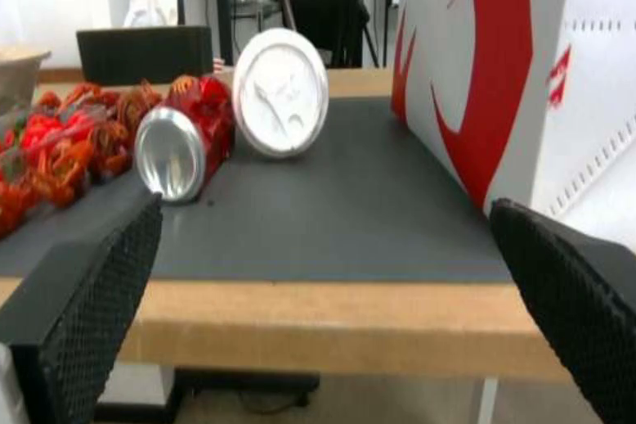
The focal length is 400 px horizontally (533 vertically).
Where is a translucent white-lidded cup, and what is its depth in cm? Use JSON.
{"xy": [280, 78], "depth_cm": 35.8}
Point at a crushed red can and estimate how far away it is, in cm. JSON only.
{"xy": [185, 137], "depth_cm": 29.3}
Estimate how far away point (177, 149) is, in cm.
29.7
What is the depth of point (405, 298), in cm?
20.6
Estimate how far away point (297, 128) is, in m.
0.366
